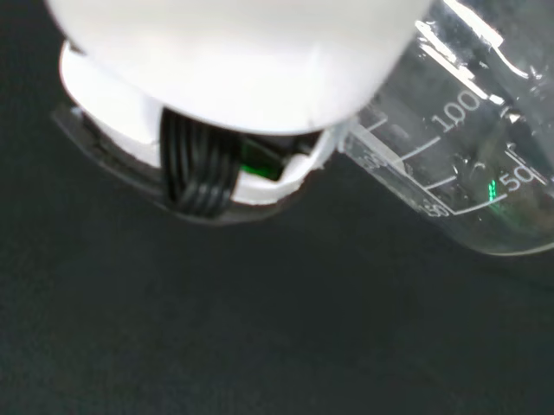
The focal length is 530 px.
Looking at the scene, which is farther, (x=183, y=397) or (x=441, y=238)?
(x=441, y=238)

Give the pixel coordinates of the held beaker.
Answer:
[467, 164]

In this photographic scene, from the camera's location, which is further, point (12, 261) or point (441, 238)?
point (441, 238)

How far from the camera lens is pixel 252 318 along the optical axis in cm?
25.1

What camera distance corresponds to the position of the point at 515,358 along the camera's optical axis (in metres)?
0.270

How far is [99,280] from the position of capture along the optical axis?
243mm

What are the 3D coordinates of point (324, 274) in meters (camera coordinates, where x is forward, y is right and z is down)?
(0.260, 0.022, 0.033)

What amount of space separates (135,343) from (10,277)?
0.062 m

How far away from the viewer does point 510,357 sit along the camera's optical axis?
0.883 ft

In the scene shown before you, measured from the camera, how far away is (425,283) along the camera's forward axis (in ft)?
0.879

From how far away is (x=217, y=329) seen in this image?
24.8 centimetres

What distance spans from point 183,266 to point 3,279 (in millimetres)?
78

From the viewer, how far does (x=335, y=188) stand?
0.267 metres

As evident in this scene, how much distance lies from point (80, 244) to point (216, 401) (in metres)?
0.096

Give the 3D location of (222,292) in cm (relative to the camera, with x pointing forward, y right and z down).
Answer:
(25.1, -2.7, 4.0)

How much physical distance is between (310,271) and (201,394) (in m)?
0.076

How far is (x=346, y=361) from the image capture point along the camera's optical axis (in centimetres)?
25.6
